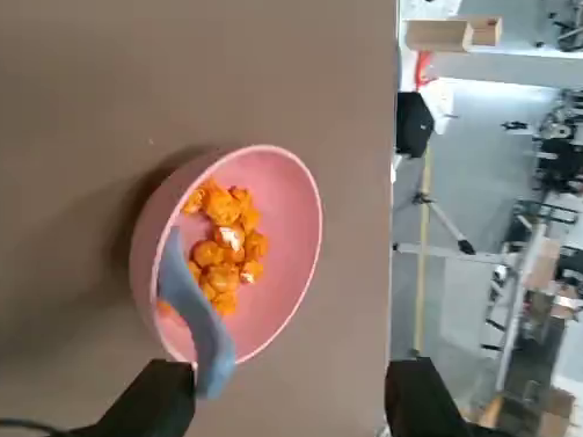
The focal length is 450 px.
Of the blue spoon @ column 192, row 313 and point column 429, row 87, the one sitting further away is point column 429, row 87.
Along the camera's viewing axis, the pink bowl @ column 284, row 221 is 32 centimetres out.
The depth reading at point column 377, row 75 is 44 centimetres.
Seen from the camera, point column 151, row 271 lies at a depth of 21 centimetres.
